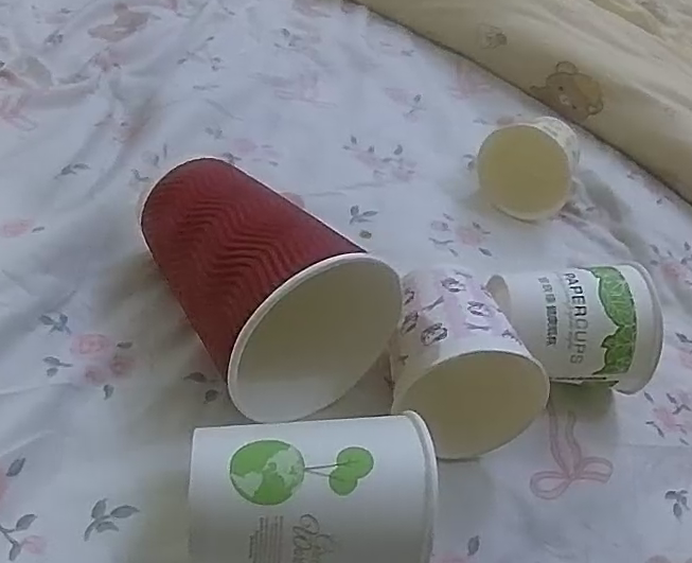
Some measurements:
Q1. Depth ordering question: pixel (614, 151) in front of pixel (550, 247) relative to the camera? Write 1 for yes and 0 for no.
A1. 0

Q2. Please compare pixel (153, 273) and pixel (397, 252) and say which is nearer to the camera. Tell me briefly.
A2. pixel (153, 273)

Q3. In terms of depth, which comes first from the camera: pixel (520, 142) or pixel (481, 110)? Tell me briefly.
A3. Closer: pixel (520, 142)

